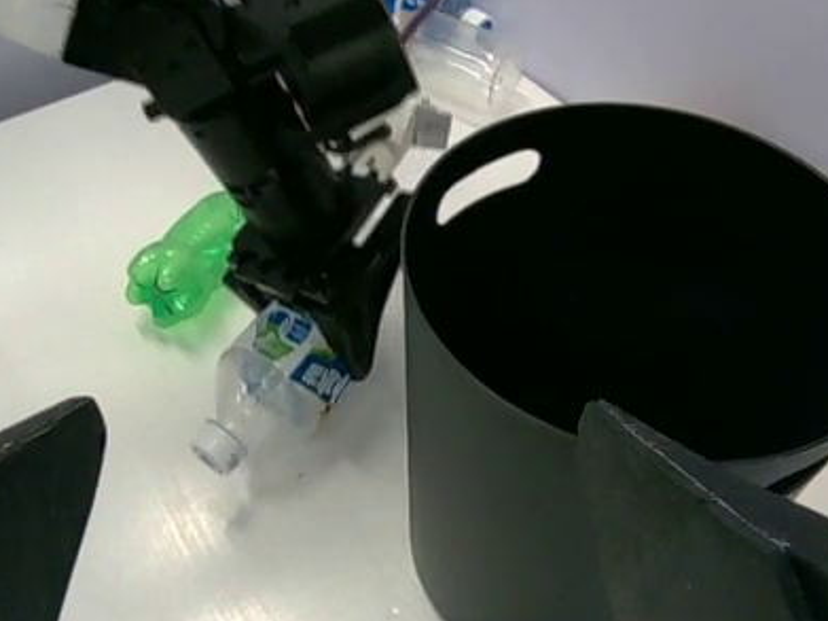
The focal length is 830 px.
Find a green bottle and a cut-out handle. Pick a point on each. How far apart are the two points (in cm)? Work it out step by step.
Green bottle: at (176, 270), depth ≈ 59.7 cm
Cut-out handle: at (502, 174), depth ≈ 42.0 cm
Gap across the image ≈ 20.9 cm
Depth gap = 59.7 − 42.0 = 17.7 cm
Straight-line distance = √(gap across the image² + depth gap²) = √(20.9² + 17.7²) = 27.4 cm
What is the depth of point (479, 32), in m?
0.834
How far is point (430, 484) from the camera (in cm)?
39.0
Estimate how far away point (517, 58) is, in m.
0.840
